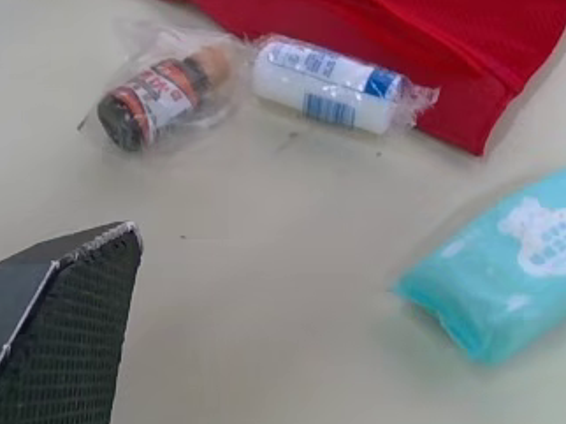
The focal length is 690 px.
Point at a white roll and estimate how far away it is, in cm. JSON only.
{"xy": [327, 85], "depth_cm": 30.3}
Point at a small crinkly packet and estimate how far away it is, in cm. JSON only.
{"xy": [519, 270], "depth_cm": 23.7}
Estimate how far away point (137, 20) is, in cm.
34.8
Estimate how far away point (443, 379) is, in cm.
22.6
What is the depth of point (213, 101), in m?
0.310
